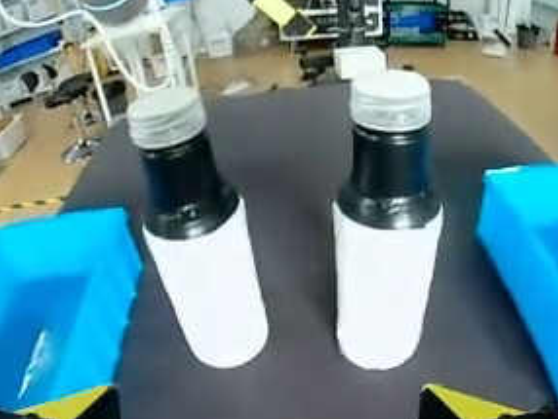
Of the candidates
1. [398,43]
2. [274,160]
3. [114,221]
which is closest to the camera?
[114,221]

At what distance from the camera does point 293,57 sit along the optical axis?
3.50 m

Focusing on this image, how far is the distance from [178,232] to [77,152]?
2559 mm

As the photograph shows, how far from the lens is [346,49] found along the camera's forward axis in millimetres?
2419

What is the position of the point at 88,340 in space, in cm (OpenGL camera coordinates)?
(-13.6, -9.0, -26.0)

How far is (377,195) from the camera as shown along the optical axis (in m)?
0.21

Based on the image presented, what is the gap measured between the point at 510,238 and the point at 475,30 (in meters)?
4.32

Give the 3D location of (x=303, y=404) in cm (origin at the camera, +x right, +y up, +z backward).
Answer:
(1.6, -13.4, -26.2)

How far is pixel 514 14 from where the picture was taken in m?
3.89

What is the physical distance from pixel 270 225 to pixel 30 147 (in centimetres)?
300.7

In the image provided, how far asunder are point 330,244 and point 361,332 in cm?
14.3

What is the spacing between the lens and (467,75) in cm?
282.3

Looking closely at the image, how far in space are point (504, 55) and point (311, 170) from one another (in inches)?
145.68

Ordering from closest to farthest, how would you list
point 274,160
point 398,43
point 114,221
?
point 114,221 < point 274,160 < point 398,43

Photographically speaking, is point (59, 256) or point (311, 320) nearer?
point (311, 320)

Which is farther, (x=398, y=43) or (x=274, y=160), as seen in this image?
(x=398, y=43)

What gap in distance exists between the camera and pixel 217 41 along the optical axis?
12.503 feet

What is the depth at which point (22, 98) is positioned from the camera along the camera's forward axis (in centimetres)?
374.8

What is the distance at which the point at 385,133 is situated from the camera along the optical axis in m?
0.19

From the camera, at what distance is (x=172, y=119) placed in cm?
19.2

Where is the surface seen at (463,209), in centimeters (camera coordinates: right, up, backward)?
(19.8, 0.3, -41.4)

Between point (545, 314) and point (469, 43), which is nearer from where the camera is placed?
point (545, 314)

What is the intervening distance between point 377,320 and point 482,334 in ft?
0.36
